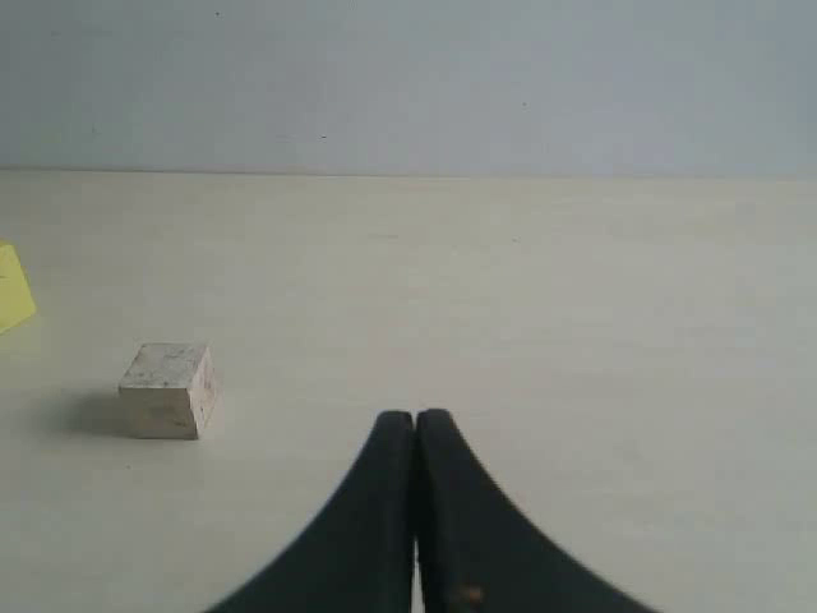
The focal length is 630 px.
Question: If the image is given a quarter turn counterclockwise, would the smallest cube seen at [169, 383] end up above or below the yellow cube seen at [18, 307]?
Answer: Above.

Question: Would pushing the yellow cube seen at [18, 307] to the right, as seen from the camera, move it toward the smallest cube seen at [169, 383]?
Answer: Yes.

